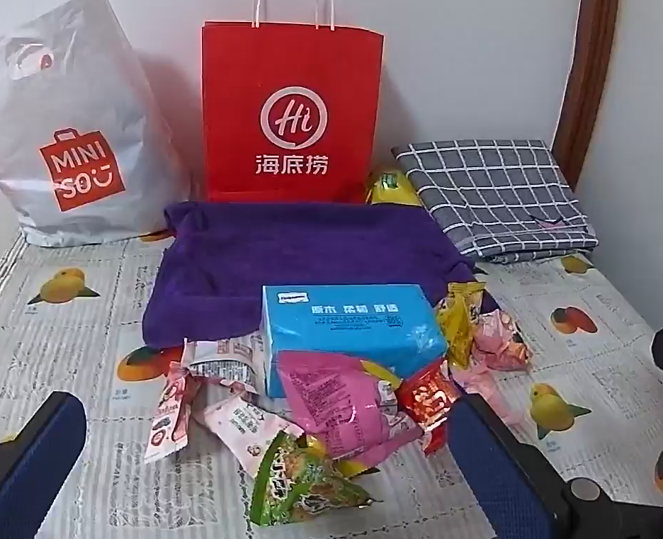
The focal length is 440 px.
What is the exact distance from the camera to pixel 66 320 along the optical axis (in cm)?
39.6

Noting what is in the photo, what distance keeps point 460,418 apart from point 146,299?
0.41 metres

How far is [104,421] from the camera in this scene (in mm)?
308

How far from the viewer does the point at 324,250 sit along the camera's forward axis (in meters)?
0.56

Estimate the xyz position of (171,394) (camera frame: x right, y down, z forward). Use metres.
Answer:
(-0.124, 0.099, 0.319)

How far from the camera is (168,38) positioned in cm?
51.6

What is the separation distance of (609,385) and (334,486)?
361 millimetres

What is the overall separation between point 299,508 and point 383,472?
0.08 metres

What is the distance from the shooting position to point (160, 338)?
38.4cm

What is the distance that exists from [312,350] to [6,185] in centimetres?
43.9

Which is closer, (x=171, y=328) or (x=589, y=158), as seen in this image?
(x=171, y=328)

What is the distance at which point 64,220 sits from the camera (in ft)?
1.54

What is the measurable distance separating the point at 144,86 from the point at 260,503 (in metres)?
0.46

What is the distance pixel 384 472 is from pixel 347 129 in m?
0.41

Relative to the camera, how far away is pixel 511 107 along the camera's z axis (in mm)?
723

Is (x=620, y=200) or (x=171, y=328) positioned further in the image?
(x=620, y=200)

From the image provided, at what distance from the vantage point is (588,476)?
1.043 ft

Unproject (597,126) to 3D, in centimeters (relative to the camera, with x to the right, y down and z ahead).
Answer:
(53.8, -27.7, 71.5)

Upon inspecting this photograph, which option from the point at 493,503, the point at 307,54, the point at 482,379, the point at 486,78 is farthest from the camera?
the point at 486,78

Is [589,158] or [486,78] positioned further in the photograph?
[589,158]

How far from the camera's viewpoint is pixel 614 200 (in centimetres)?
70.7

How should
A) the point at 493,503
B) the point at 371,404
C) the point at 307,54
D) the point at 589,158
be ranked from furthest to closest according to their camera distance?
1. the point at 589,158
2. the point at 307,54
3. the point at 371,404
4. the point at 493,503

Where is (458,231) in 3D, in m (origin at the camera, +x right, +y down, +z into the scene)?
(0.175, -0.051, 0.581)
